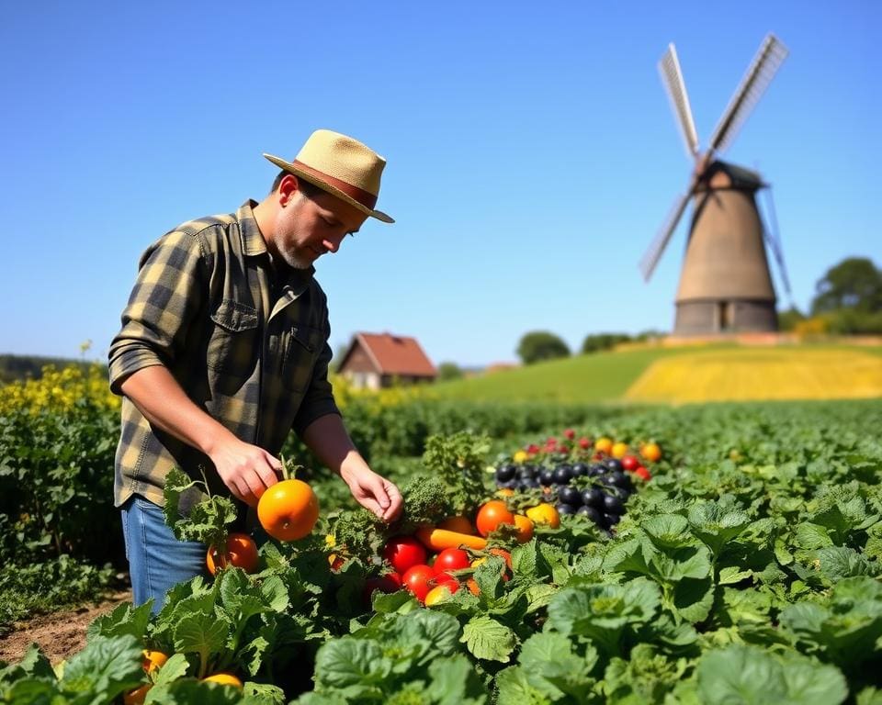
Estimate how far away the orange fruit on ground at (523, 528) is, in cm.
320.8
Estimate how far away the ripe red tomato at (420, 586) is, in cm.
285.4
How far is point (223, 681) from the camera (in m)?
2.00
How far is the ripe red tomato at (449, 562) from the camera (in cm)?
295.9
